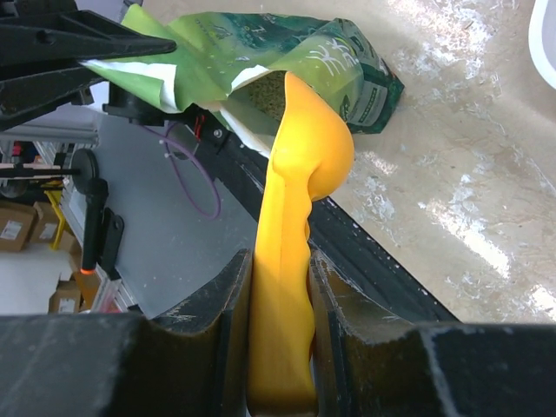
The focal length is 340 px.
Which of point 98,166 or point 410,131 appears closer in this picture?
point 410,131

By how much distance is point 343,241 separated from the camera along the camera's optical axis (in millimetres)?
452

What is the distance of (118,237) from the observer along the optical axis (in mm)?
771

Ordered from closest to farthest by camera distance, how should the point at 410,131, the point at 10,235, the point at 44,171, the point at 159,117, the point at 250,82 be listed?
the point at 250,82 → the point at 410,131 → the point at 159,117 → the point at 44,171 → the point at 10,235

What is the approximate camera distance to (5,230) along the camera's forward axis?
215.1 centimetres

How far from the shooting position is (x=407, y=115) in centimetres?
39.0

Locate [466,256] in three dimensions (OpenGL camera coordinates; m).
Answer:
(0.198, -0.047, -0.370)

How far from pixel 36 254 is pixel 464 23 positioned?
2752 millimetres

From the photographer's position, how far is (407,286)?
410mm

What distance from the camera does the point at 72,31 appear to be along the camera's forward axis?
0.240 metres

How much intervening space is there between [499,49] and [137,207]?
0.669m

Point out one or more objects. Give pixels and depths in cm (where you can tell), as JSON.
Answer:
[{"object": "orange scoop", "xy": [295, 218], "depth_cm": 14.1}, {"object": "green pouch bag", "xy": [287, 52]}]

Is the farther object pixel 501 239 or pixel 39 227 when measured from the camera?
pixel 39 227

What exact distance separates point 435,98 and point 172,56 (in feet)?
0.908

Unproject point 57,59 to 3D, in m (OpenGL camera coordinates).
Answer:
(-0.146, 0.099, -0.217)

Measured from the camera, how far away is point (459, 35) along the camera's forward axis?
350mm

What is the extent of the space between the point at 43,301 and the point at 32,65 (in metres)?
2.372

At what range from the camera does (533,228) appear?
0.332 meters
